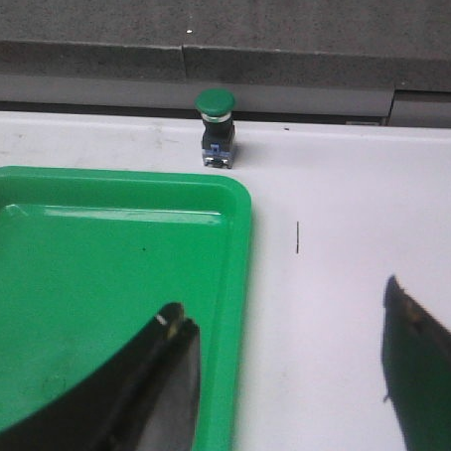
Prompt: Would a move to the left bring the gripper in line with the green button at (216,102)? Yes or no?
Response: yes

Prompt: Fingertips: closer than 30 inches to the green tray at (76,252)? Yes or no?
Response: yes

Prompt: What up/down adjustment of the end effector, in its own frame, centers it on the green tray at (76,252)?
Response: It's 4.9 inches down in the gripper's frame.

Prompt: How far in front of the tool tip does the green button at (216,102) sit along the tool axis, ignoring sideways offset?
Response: Roughly 14.6 inches ahead of the tips.

